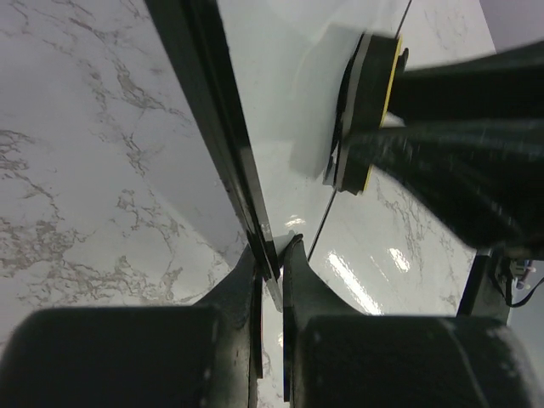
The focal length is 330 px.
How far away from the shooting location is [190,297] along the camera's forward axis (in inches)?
8.18

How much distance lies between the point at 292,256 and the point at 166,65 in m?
0.15

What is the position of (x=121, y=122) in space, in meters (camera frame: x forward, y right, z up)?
(0.187, -0.088, 0.047)

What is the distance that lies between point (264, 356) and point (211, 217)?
151 mm

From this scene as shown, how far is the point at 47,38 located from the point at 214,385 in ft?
0.65

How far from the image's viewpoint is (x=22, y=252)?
0.513 ft

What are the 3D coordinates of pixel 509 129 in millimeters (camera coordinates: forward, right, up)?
(120, 85, 28)

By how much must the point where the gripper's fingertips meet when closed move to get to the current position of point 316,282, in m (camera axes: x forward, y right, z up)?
(-0.056, 0.013, -0.003)

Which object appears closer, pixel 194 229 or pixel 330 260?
pixel 194 229

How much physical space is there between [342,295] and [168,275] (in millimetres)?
162

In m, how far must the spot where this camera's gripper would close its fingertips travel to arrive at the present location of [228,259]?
0.09

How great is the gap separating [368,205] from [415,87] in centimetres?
17.6

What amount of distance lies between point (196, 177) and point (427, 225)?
30.0 centimetres

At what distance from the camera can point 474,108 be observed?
0.522 feet

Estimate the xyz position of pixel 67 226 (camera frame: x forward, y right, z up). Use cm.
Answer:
(16.8, -10.7, -1.1)

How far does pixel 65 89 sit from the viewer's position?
0.17 metres

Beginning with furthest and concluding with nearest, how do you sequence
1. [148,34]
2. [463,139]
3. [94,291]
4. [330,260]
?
[330,260] → [148,34] → [94,291] → [463,139]

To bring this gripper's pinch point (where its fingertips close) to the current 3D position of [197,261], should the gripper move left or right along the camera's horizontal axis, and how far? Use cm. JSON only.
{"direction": "left", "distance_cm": 4.9}

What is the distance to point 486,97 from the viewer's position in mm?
152

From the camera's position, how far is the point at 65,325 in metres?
0.03

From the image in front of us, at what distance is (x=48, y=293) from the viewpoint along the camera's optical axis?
0.16 metres

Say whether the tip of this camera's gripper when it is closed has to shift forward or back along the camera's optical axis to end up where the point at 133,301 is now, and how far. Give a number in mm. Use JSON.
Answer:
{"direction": "forward", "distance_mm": 37}

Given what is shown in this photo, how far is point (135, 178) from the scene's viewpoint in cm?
19.1

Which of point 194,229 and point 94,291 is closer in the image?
point 94,291

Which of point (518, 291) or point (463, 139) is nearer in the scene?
point (463, 139)

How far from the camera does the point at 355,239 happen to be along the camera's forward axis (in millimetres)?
312

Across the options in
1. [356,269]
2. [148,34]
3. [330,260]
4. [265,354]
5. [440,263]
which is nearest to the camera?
[265,354]
